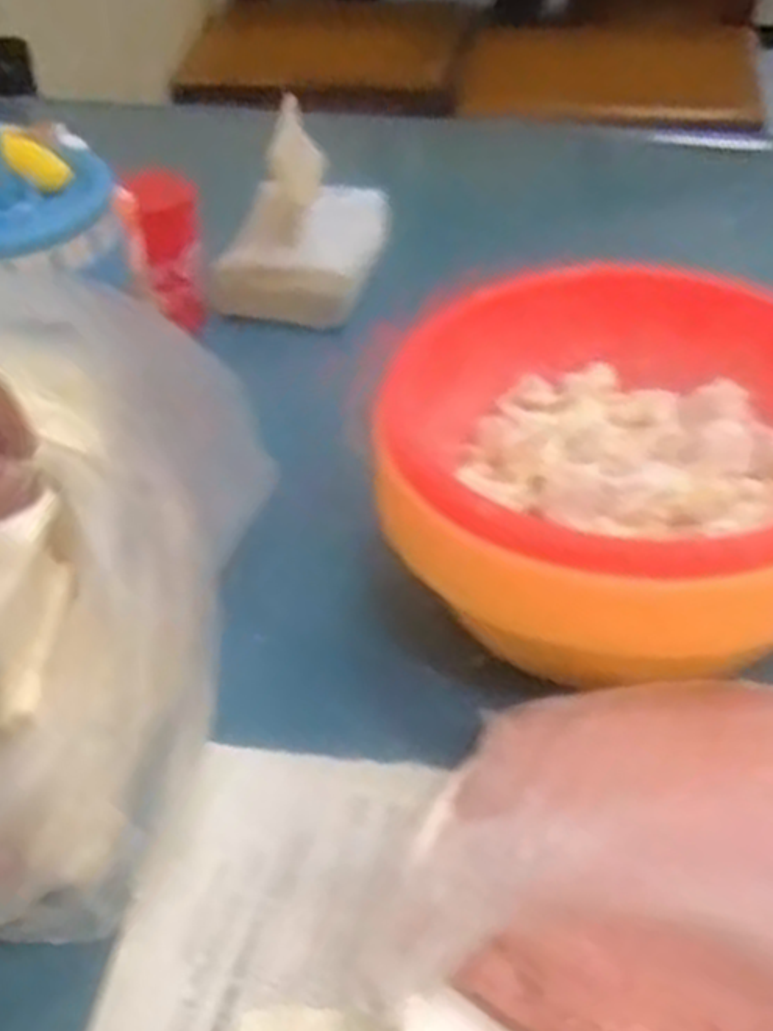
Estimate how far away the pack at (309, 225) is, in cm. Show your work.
Edge pixels: (296, 99), (209, 304)
Actual span ≈ 13.9 cm
Span in the image = √((296 - 209)² + (304 - 99)²) = 223 px
Focal length ≈ 1250 px
Depth = focal length × actual span / span in the image = 1250 × 13.9 / 223 = 77.9 cm
